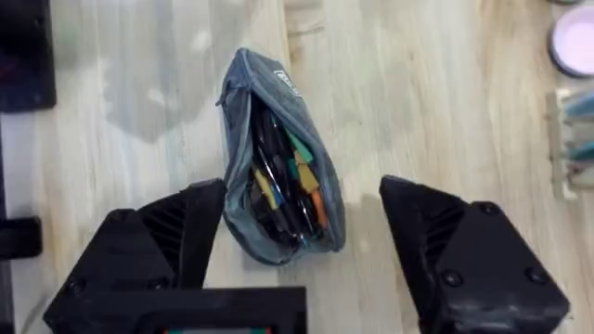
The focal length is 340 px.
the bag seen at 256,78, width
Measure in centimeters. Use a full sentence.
To fit around the bag seen at 256,78, the fingers should spread 8.9 cm.
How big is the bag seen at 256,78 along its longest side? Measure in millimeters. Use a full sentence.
Physically, the bag seen at 256,78 is about 221 mm in length.
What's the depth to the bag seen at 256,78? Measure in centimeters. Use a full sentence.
In this image, the depth of the bag seen at 256,78 is roughly 31.5 cm.
